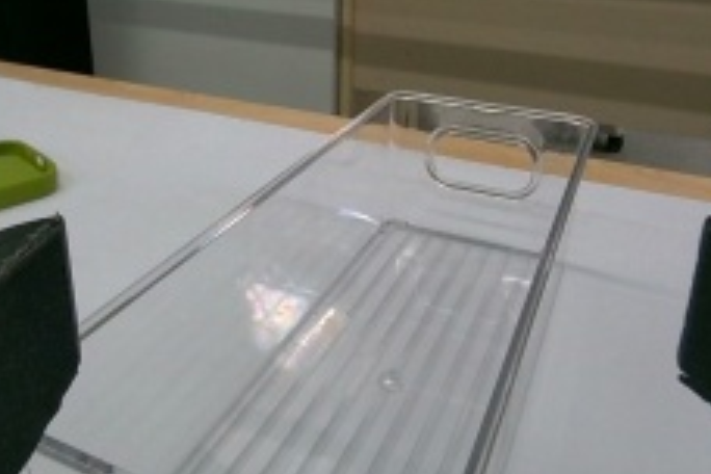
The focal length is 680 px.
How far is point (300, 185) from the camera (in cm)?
25.8
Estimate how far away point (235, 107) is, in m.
0.613
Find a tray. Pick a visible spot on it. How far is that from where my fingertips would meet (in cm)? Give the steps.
Where the fingertips would meet: pixel (370, 241), depth ≈ 11.2 cm
Tray: pixel (269, 444), depth ≈ 22.3 cm
Forward = object depth - fingertip depth = 22.3 - 11.2 = 11.1 cm
Right of the fingertips ≈ -2.4 cm
Down from the fingertips ≈ 7.3 cm
Total distance = √(forward² + right² + down²) = √(11.1² + (-2.4)² + 7.3²) = 13.5 cm
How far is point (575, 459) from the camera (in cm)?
21.8
